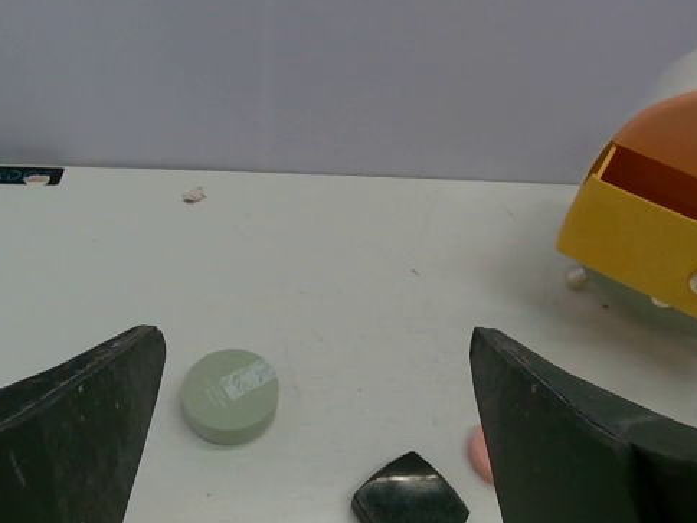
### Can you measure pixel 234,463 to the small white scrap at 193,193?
33.5 centimeters

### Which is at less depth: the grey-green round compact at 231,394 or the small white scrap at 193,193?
the grey-green round compact

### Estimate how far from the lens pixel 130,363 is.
12.6 centimeters

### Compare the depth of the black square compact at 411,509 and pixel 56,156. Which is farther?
pixel 56,156

